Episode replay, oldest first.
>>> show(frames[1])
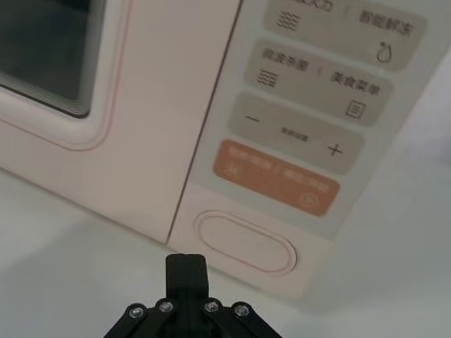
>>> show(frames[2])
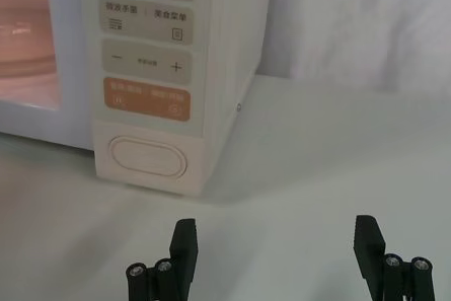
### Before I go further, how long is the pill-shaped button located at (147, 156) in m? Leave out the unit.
0.056

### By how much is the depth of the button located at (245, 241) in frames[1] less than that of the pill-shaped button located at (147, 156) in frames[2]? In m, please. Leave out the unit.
0.050

